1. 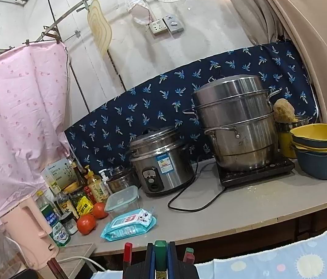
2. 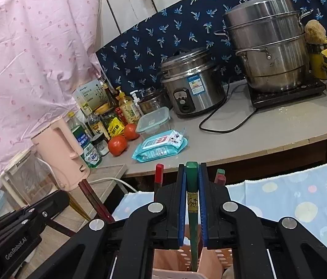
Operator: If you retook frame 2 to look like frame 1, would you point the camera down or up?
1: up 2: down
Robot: 1: up
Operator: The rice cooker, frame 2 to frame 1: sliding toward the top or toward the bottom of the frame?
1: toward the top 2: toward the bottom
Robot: 2: toward the bottom
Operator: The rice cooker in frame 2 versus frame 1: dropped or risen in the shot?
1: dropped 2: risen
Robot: 2: risen
